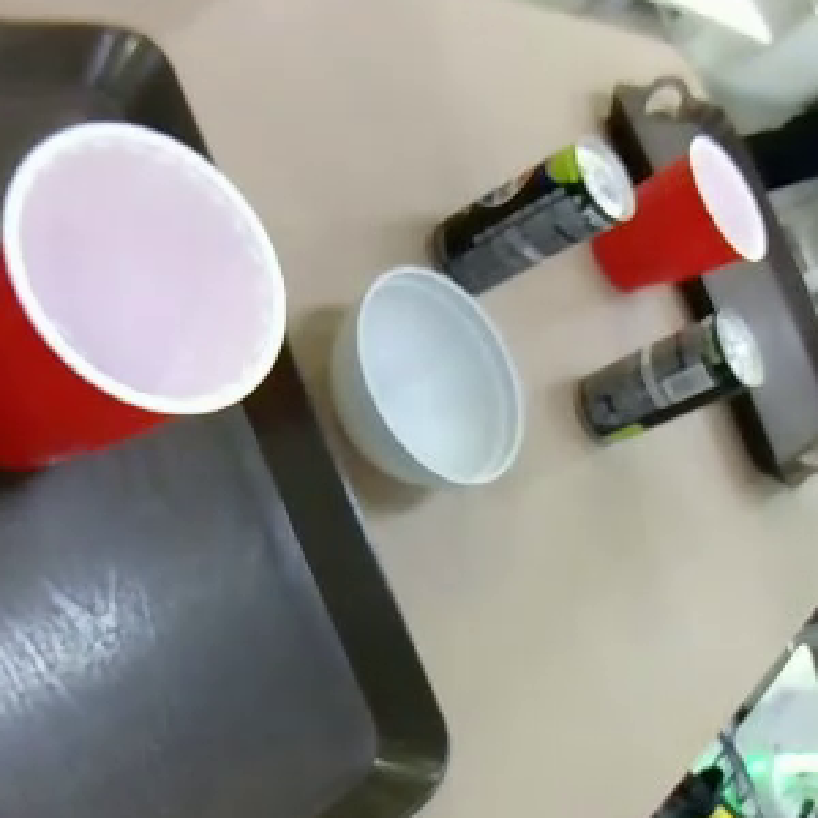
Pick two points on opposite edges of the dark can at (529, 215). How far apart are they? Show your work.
Actual size ≈ 4.7 cm
Endpoints: (512, 181), (549, 254)
Size in the image = √((549 - 512)² + (254 - 181)²) = 82 px
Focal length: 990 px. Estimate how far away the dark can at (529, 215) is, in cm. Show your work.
Distance from the camera = focal length · actual size / size in the image = 990 · 4.7 / 82 = 56.7 cm
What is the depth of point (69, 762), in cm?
35.8
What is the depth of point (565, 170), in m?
0.518
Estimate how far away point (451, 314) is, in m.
0.519
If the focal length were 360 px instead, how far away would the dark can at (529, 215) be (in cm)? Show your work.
Distance from the camera = focal length · actual size / size in the image = 360 · 4.7 / 82 = 20.6 cm
